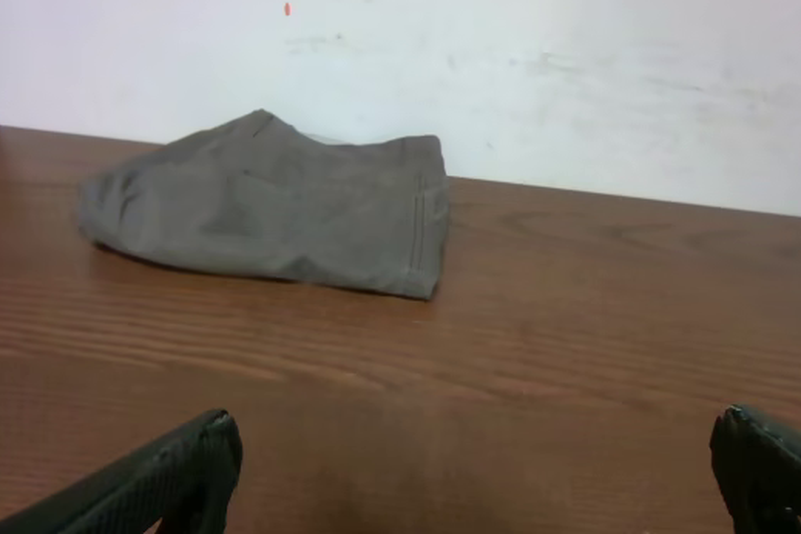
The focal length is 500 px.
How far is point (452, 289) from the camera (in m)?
0.419
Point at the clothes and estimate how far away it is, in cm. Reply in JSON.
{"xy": [275, 202], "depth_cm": 46.2}
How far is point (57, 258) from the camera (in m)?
0.390
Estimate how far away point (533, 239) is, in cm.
50.5
